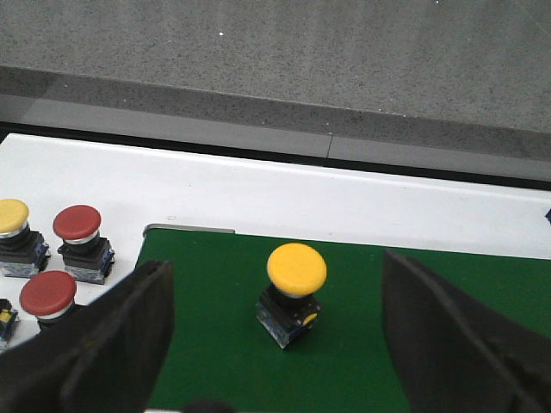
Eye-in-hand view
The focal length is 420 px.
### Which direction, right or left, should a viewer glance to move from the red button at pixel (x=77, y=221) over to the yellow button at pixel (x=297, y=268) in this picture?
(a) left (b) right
b

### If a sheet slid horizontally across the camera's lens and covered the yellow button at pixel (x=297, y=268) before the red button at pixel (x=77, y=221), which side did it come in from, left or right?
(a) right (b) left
a

